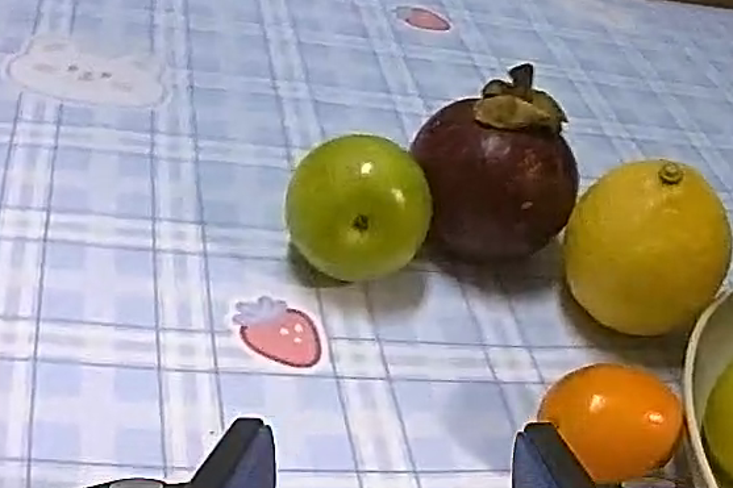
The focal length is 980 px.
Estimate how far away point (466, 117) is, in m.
0.307
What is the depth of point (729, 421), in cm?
25.3
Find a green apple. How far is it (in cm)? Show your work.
Position in the image: (358, 208)
Opposite edges: (286, 221), (430, 193)
Size in the image = sqrt((430 - 286)**2 + (221 - 193)**2) = 147 px
Physical size ~ 4.2 cm
Depth = focal length * physical size / size in the image = 980 * 4.2 / 147 = 28.0 cm
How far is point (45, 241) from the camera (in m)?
0.277
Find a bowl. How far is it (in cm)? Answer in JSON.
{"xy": [732, 321], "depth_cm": 29.7}
